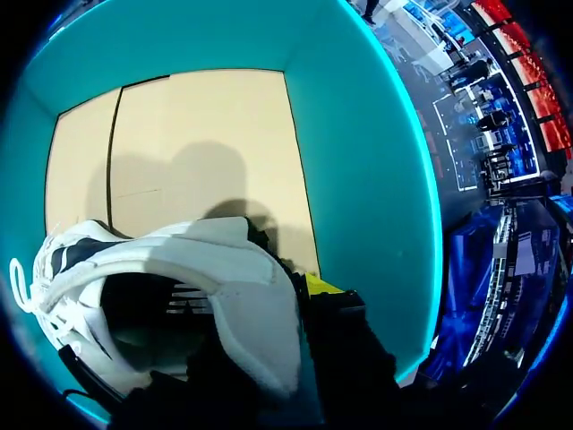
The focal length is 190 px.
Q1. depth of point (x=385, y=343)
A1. about 102 millimetres

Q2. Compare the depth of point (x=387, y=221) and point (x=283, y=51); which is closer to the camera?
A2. point (x=387, y=221)

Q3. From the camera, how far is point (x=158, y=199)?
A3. about 147 millimetres

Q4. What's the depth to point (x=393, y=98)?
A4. about 79 millimetres

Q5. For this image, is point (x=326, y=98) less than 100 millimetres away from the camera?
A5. no

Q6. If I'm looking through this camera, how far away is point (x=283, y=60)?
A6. about 180 millimetres

